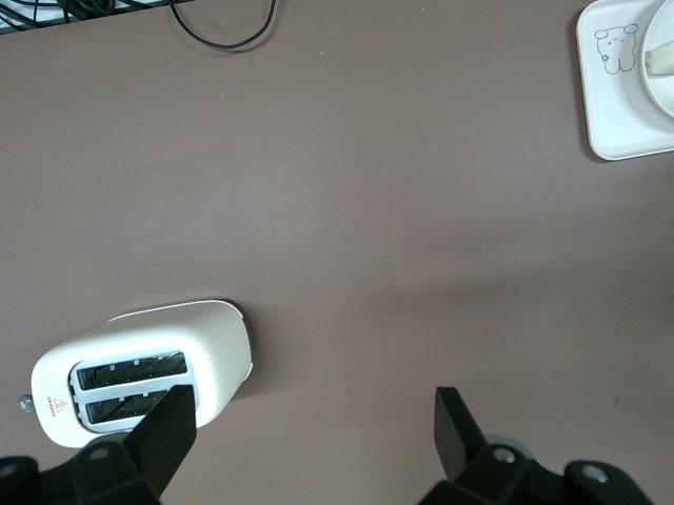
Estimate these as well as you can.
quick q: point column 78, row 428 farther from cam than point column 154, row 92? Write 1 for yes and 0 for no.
0
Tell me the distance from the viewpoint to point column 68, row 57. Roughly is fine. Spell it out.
Fifty-nine centimetres
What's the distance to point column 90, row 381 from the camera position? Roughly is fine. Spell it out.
Forty-eight centimetres
